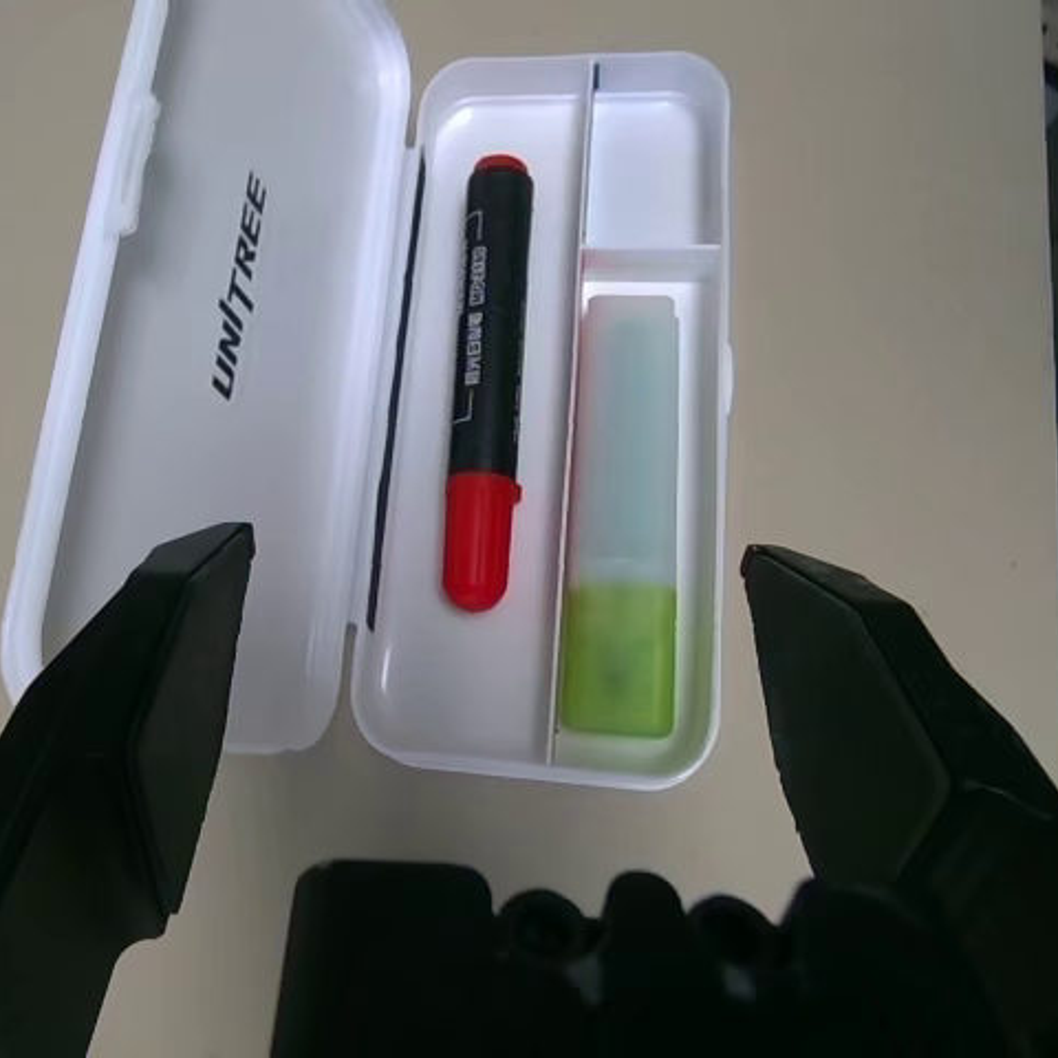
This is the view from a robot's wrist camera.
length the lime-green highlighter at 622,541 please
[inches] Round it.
Estimated 5 inches.
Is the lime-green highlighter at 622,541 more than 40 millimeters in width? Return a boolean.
False
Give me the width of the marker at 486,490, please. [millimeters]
Around 16 millimeters across.
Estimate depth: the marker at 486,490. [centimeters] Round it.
It's about 22 centimeters away.
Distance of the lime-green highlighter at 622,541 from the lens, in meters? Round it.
Looks like 0.21 meters.
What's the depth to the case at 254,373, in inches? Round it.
It's about 8 inches away.
